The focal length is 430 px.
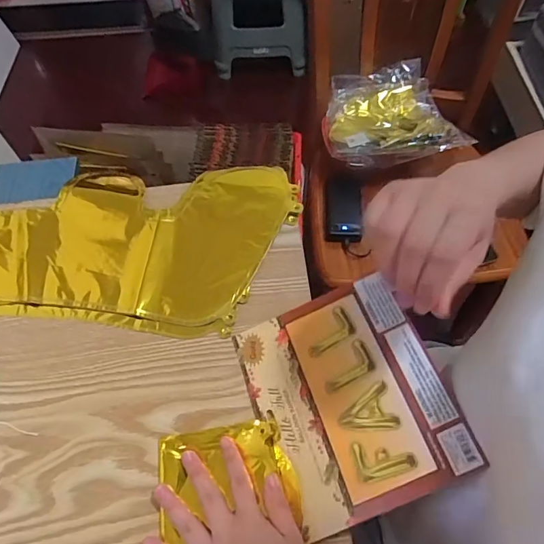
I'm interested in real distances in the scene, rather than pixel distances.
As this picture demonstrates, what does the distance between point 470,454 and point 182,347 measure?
27.4 centimetres

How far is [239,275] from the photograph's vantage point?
475 millimetres

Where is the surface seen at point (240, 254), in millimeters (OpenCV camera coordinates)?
(-35, -19, 488)

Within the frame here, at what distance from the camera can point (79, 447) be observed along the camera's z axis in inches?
15.71

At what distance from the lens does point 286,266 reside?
1.581 ft

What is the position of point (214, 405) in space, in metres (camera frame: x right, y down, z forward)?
(-0.054, 0.126, 0.410)

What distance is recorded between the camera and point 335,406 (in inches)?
15.04

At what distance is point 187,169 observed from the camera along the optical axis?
87.6cm

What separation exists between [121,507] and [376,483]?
21.6 centimetres

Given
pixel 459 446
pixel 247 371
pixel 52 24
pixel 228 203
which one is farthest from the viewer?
pixel 52 24

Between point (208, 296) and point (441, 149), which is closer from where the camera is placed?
point (208, 296)

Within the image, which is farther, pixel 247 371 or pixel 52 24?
pixel 52 24

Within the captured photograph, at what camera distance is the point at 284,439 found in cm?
38.5

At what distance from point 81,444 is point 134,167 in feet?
1.53

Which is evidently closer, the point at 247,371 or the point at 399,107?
the point at 247,371

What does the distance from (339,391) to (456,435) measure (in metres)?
0.10

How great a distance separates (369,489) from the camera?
340 millimetres

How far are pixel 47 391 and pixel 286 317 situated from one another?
243mm

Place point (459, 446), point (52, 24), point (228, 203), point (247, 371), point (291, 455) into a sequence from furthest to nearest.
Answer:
point (52, 24) → point (228, 203) → point (247, 371) → point (291, 455) → point (459, 446)

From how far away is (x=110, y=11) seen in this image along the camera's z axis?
6.783ft

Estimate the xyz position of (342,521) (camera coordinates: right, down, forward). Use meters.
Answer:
(0.056, 0.197, 0.339)

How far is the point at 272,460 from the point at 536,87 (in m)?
1.85

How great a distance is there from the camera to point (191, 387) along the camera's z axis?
0.42 metres
